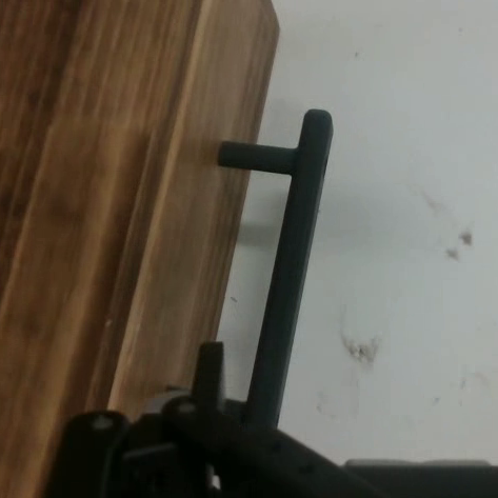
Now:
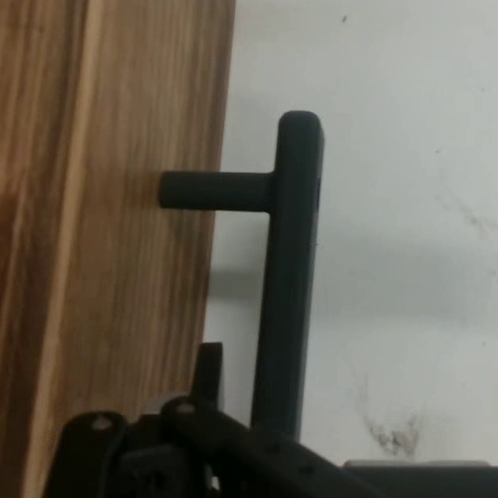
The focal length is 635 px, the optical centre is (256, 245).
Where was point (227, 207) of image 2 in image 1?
[262, 169]
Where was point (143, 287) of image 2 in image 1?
[202, 216]
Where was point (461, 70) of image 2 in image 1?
[435, 98]
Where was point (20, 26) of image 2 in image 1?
[160, 36]
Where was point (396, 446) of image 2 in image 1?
[361, 355]
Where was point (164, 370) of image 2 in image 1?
[206, 279]
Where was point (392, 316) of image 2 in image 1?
[367, 265]
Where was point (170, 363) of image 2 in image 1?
[209, 277]
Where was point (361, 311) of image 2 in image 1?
[346, 260]
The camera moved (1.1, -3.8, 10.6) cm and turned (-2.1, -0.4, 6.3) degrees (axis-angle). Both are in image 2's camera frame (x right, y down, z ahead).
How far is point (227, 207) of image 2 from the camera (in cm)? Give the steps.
Match in image 1: (262, 169)
Lens distortion: small
Corrected for the turn = (262, 169) rotated by (2.1, 0.4, -6.3) degrees = (257, 145)
Disparity in y = 145 - 207 = -62 px
Pixels from centre = 145 - 245 = -100 px
Depth = (focal length * move down - pixels from centre * move ahead) / disparity = (635 * (-3.8) - (-100) * 10.6) / (-62) = (-2413 - (-1060)) / (-62) = -1353 / (-62) = 21.8 cm
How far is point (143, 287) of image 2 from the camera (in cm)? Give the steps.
Match in image 1: (202, 216)
Lens distortion: small
Corrected for the turn = (202, 216) rotated by (2.1, 0.4, -6.3) degrees = (202, 199)
Disparity in y = 199 - 287 = -88 px
Pixels from centre = 199 - 245 = -46 px
Depth = (focal length * move down - pixels from centre * move ahead) / disparity = (635 * (-3.8) - (-46) * 10.6) / (-88) = (-2413 - (-487.6)) / (-88) = -1925.4 / (-88) = 21.9 cm
